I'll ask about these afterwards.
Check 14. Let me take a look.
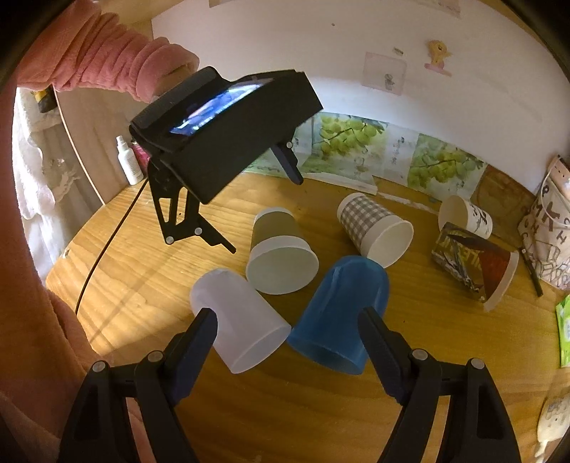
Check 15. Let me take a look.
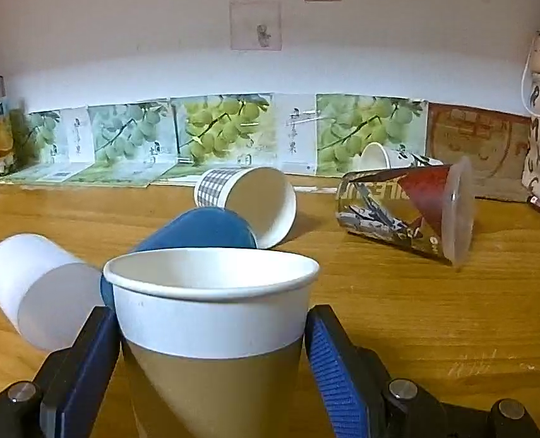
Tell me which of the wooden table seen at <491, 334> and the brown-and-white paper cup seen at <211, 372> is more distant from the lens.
The wooden table
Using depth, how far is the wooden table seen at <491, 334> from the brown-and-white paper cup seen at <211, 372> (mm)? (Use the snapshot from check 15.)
Approximately 209 millimeters
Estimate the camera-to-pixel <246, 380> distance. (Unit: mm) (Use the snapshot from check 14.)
Approximately 182 millimeters
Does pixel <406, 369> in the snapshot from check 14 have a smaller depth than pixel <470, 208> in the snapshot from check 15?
Yes
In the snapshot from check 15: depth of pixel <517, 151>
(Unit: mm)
Approximately 478 millimeters
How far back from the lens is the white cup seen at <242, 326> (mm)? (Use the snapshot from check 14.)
Approximately 162 millimeters
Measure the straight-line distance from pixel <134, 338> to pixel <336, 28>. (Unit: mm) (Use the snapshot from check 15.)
Approximately 479 millimeters
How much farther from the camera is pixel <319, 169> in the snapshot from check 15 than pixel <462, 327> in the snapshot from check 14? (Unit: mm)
342 millimeters
